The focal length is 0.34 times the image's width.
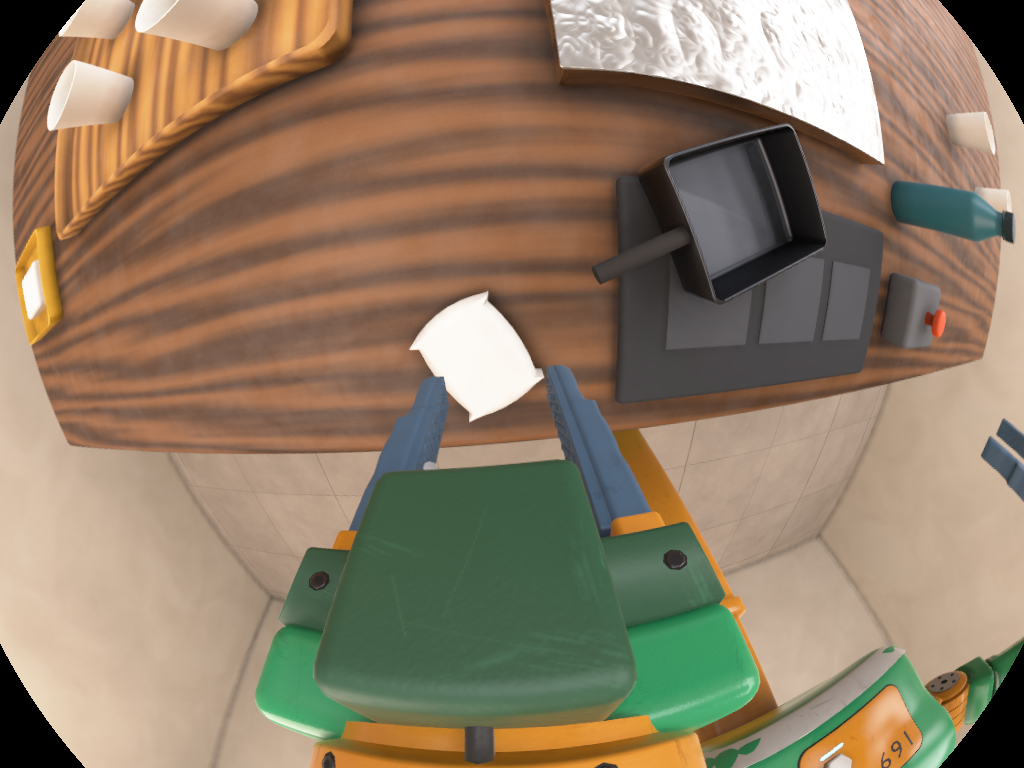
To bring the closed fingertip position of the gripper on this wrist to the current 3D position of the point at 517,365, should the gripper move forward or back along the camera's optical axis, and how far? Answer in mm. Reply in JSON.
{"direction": "forward", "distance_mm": 82}

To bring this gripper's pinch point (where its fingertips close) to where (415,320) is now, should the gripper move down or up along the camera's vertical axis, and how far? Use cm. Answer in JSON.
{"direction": "up", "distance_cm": 4.9}

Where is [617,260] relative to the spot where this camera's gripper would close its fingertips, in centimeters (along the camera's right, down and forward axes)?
(6.8, -7.3, 1.7)

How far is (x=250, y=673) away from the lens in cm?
117.9

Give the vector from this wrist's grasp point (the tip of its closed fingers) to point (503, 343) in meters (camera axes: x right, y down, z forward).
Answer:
(0.002, -0.030, 0.074)

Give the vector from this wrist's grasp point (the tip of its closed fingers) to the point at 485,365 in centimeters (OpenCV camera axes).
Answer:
(-1.2, -1.5, 8.1)

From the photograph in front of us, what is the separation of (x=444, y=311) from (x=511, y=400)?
8.4 cm

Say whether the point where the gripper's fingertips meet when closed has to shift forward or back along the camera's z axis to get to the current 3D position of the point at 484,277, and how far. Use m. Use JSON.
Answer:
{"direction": "forward", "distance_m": 0.070}

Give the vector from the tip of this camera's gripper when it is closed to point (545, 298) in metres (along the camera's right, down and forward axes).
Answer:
(0.032, -0.064, 0.079)

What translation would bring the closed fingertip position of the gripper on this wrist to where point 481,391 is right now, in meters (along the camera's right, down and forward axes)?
(-0.015, 0.004, 0.090)

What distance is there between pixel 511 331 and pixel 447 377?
0.190 feet

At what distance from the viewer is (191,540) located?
1.22 m

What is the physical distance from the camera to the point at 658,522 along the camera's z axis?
0.234 ft

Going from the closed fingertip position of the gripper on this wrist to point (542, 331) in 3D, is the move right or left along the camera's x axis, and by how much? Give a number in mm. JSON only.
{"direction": "right", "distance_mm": 31}

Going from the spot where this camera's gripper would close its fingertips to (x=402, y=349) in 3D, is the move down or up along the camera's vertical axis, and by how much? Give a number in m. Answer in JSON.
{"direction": "up", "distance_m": 0.028}

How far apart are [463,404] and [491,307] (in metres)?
0.08

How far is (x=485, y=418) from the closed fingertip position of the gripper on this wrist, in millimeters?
124

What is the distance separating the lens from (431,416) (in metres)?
0.13

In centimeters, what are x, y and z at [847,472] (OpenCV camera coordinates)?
(227.1, 59.9, 150.0)

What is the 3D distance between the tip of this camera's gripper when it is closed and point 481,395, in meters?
0.09
